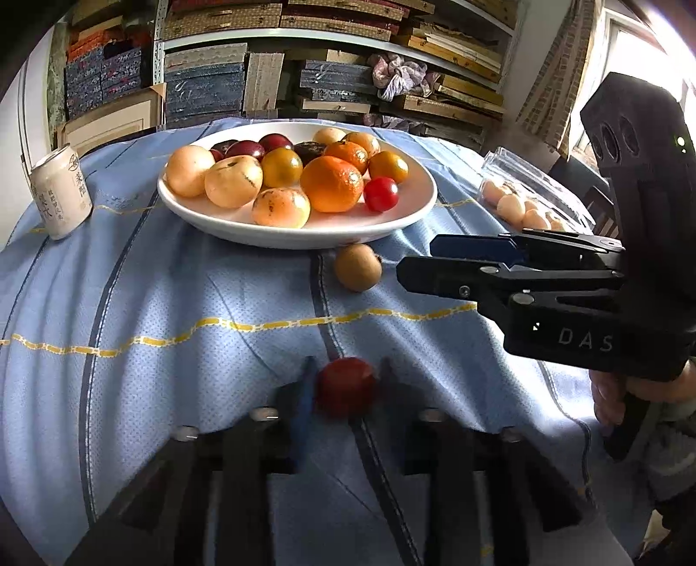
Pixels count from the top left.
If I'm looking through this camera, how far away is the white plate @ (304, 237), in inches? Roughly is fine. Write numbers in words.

Six inches.

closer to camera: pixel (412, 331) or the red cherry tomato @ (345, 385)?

The red cherry tomato @ (345, 385).

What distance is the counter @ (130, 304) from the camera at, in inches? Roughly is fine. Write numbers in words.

Five inches.

